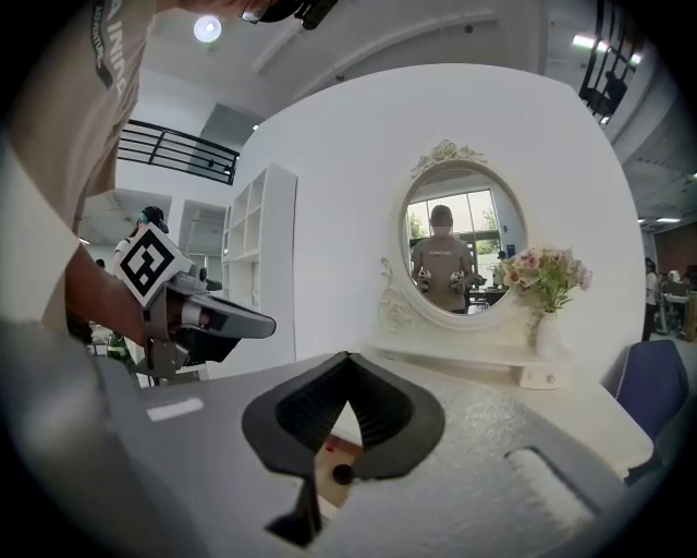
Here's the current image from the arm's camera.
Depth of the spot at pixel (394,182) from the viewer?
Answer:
65.4 cm
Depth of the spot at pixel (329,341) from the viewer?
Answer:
88.3 cm
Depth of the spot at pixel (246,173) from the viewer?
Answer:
198.2 cm
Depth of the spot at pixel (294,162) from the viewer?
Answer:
118.1 cm
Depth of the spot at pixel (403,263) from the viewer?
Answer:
61.7 cm
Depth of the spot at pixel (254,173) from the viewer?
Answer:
177.8 cm
